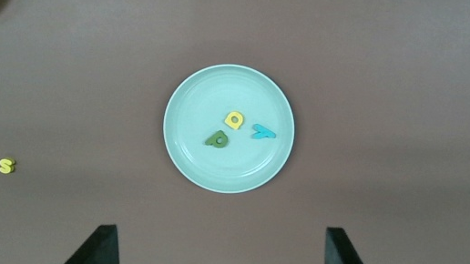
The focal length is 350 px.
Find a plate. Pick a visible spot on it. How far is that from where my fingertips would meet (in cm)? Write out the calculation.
Where the fingertips would meet: pixel (225, 235), depth ≈ 16.4 cm
Plate: pixel (239, 162), depth ≈ 56.0 cm
Forward = object depth - fingertip depth = 56.0 - 16.4 = 39.6 cm
Right of the fingertips ≈ -0.4 cm
Down from the fingertips ≈ 2.8 cm
Distance = √(forward² + right² + down²) = √(39.6² + (-0.4)² + 2.8²) = 39.7 cm
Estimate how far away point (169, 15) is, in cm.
53.9
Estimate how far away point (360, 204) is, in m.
0.57
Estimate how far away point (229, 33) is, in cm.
53.9
